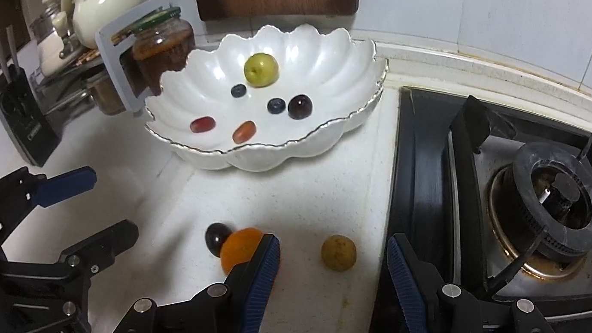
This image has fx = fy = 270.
(1) After exchanging the positions of the dark plum and the green fruit at column 261, row 69, would the camera see the green fruit at column 261, row 69 as the more distant of the two?
Solution: no
(2) If this photo were rotated a full 360 degrees, would the dark plum end up to the left or right of the small brown fruit at column 338, row 252?
Solution: left
(3) Counting the dark plum and the small brown fruit at column 338, row 252, how many lie further right in the image than the small brown fruit at column 338, row 252: one or none?
Solution: none
(4) Suppose you skip the green fruit at column 261, row 69 except when it is nearer the camera than the dark plum. Do you skip the green fruit at column 261, row 69?
Solution: yes
